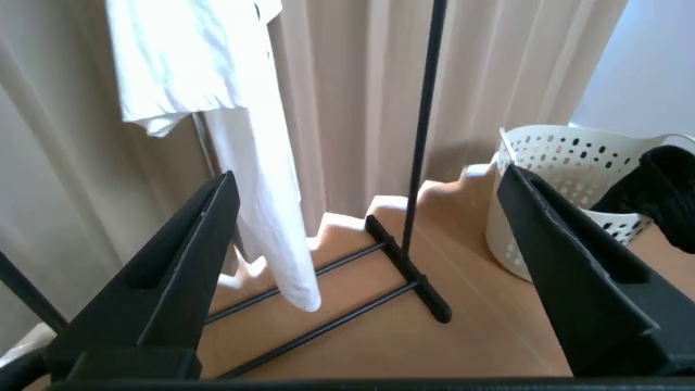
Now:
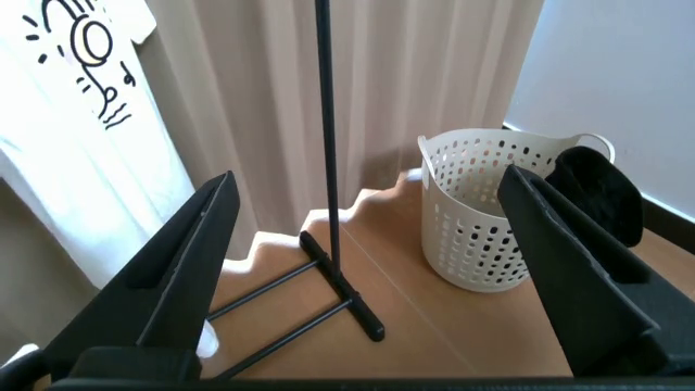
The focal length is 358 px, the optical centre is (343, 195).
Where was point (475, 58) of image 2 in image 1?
[550, 55]
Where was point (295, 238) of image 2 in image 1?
[362, 221]
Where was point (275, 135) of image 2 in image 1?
[359, 119]
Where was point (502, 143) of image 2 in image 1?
[576, 141]
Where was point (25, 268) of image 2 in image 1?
[140, 225]
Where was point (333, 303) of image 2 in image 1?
[400, 284]
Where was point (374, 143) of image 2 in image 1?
[443, 136]
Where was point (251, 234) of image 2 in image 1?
[320, 214]
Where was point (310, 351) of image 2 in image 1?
[378, 326]
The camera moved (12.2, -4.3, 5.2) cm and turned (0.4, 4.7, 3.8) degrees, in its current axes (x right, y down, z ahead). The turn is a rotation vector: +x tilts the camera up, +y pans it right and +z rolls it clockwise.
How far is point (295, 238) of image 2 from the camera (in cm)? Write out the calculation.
Match in image 1: (362, 221)
Lens distortion: small
Without the rotation = (362, 221) rotated by (-0.4, -4.7, -3.8) degrees = (334, 223)
Disparity in x = 334 - 295 = 39 px
Pixels from centre = 334 - 343 = -9 px
Depth = (focal length × move right - pixels from centre × move ahead) / disparity = (358 × 12.2 - (-9) × 5.2) / 39 = (4367.6 - (-46.8)) / 39 = 4414.4 / 39 = 113.2 cm
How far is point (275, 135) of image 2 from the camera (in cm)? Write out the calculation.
Match in image 1: (359, 119)
Lens distortion: small
Without the rotation = (359, 119) rotated by (-0.4, -4.7, -3.8) degrees = (325, 122)
Disparity in x = 325 - 275 = 50 px
Pixels from centre = 325 - 343 = -18 px
Depth = (focal length × move right - pixels from centre × move ahead) / disparity = (358 × 12.2 - (-18) × 5.2) / 50 = (4367.6 - (-93.6)) / 50 = 4461.2 / 50 = 89.2 cm
